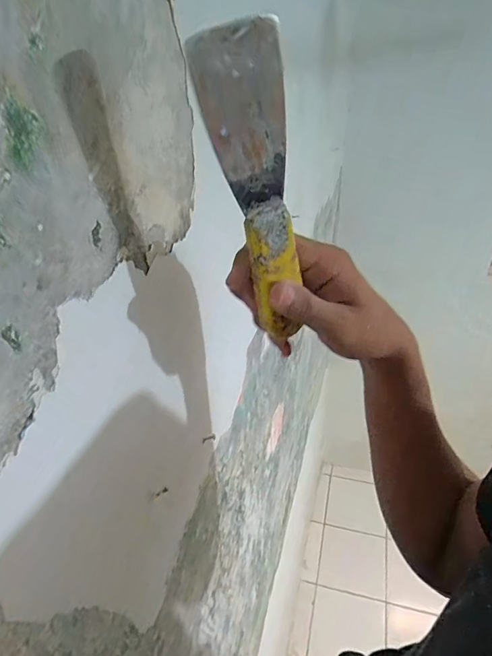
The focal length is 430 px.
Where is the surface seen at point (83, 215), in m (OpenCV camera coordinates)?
(-0.088, -0.061, 0.231)

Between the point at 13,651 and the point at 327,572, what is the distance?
2079mm

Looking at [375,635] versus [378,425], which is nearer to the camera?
[378,425]

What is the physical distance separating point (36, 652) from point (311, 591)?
2144 millimetres

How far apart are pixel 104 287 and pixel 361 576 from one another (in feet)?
7.08

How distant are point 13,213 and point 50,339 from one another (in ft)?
0.21

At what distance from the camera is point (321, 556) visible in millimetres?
2045

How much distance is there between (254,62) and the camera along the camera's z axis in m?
0.19

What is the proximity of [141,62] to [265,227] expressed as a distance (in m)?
0.13

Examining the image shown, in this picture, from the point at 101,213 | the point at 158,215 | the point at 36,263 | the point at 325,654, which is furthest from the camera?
the point at 325,654

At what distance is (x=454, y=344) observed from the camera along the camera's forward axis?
192.0 centimetres

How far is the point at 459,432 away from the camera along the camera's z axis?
2.08 metres

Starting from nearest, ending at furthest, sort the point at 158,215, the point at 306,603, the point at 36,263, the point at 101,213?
the point at 36,263 < the point at 101,213 < the point at 158,215 < the point at 306,603

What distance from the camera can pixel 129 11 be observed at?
24.0 cm

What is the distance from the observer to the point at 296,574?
210.4 centimetres

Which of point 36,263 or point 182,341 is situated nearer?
point 36,263

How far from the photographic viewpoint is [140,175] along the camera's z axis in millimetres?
280

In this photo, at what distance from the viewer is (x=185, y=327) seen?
1.278ft

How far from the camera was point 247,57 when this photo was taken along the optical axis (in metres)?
0.19

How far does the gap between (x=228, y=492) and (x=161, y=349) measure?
1.084 ft

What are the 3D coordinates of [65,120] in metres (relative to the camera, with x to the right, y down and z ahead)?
(-0.087, -0.100, 0.207)

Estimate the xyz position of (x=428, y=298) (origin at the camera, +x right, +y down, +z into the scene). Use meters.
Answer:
(0.789, -0.127, 1.855)

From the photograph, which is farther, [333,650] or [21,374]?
[333,650]
